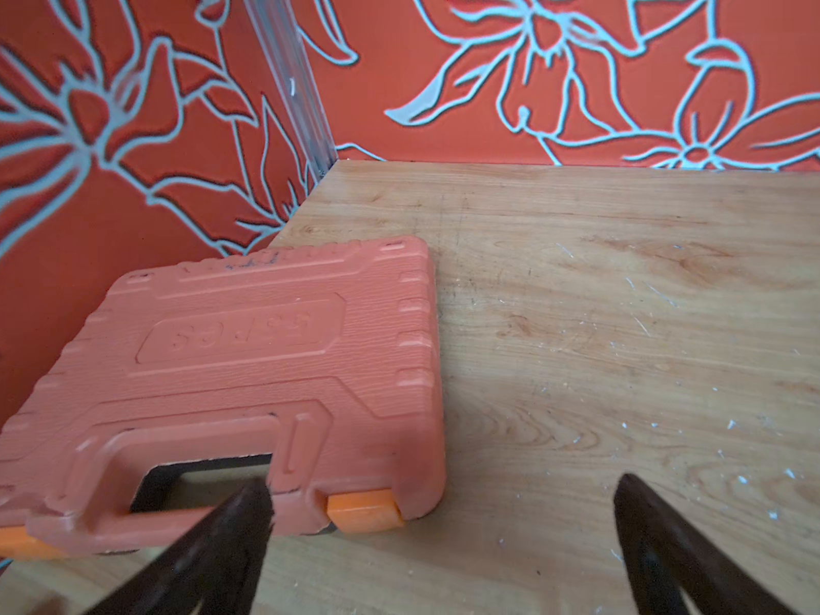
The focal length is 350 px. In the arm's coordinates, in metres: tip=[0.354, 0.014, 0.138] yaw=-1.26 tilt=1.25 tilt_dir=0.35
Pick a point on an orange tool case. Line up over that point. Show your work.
Orange tool case: at (261, 373)
Spot straight below the gripper: (463, 571)
Error right in the picture ≈ -0.115 m
Error up in the picture ≈ 0.084 m
Picture right, in the arm's axes = (cos(yaw), sin(yaw)) = (cos(-1.26), sin(-1.26)) = (0.306, -0.952)
Picture up, in the arm's axes = (-sin(yaw), cos(yaw)) = (0.952, 0.306)
Move = error right × picture right + error up × picture up = -0.115 × (0.306, -0.952) + 0.084 × (0.952, 0.306) = (0.045, 0.135) m
Target = tip + move = (0.354, 0.014) + (0.045, 0.135) = (0.399, 0.149) m
Distance to move = √(0.045² + 0.135²) = 0.142 m
Already lined up (within 0.02 m)? 0.142 ≥ 0.02, so no
